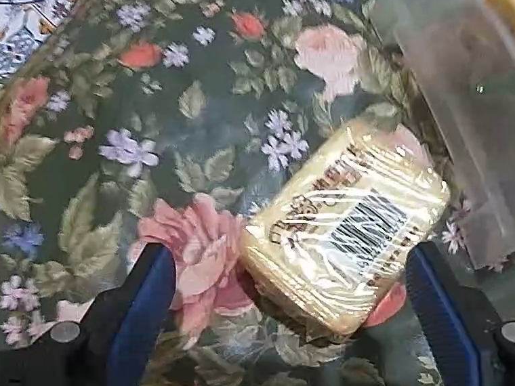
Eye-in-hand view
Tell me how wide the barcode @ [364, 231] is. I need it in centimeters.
1.9 centimeters
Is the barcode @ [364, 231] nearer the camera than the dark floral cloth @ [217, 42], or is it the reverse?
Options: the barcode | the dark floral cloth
the barcode
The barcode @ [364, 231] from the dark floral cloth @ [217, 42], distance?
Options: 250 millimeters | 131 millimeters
131 millimeters
